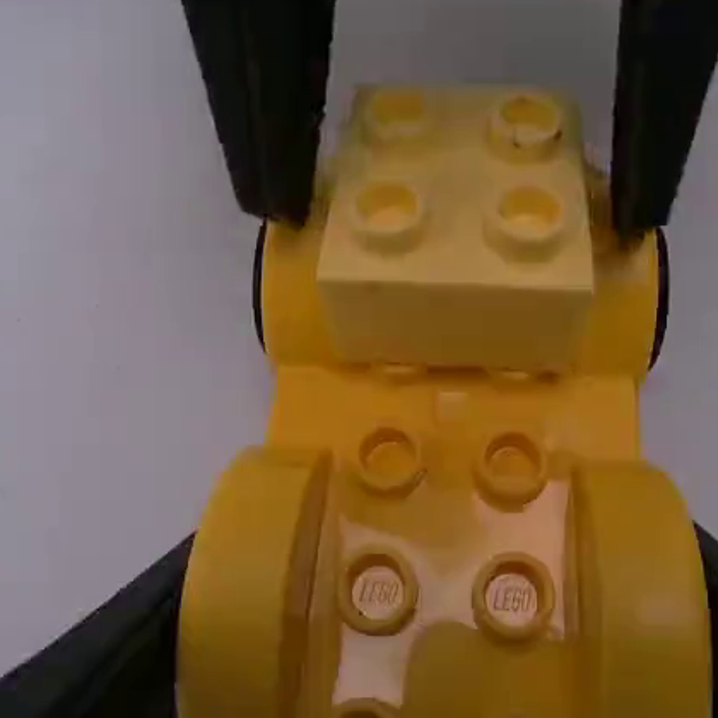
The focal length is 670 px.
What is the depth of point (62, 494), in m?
0.108
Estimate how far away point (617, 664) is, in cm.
6.6
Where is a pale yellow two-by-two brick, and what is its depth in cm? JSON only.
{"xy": [457, 310], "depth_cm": 8.5}
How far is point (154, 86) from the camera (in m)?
0.152
